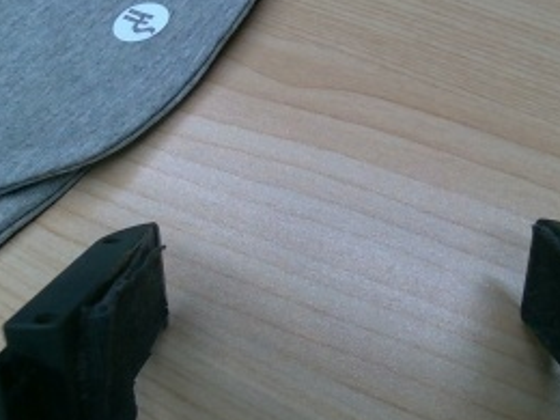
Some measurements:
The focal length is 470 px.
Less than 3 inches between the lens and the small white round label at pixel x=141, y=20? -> No.
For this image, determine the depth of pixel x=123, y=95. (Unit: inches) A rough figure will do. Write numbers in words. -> Five inches.
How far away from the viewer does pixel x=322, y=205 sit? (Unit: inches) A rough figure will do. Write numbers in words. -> Five inches.
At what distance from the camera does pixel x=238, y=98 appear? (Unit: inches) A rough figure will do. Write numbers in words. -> Five inches.
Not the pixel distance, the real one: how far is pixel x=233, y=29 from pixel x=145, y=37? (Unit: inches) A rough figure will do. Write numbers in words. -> One inch.
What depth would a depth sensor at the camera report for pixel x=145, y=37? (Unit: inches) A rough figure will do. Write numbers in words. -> Six inches.
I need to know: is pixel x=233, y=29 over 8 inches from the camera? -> No.
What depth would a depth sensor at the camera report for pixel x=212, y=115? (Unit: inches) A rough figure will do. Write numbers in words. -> Five inches.
